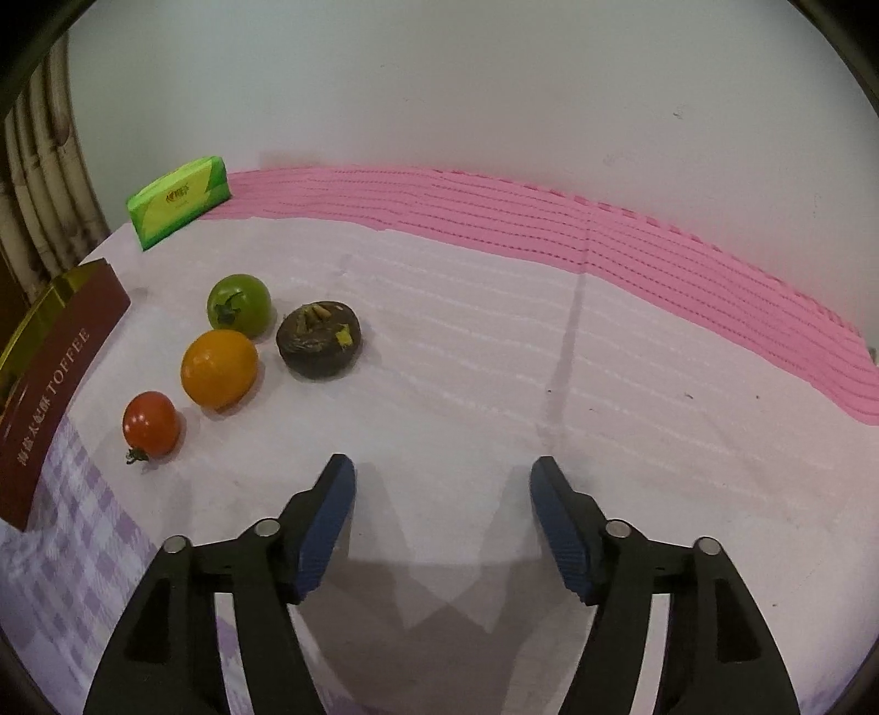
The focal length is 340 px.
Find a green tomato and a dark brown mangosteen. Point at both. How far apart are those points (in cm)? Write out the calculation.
Green tomato: pixel (239, 304), depth ≈ 14.9 cm
Dark brown mangosteen: pixel (319, 340), depth ≈ 14.1 cm
Gap across the image ≈ 5.4 cm
Depth gap = 14.9 − 14.1 = 0.8 cm
Distance = √(gap across the image² + depth gap²) = √(5.4² + 0.8²) = 5.5 cm
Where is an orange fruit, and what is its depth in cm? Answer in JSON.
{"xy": [218, 367], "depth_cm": 12.4}
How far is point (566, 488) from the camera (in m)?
0.094
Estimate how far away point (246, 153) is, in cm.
37.3
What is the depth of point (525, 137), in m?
0.269
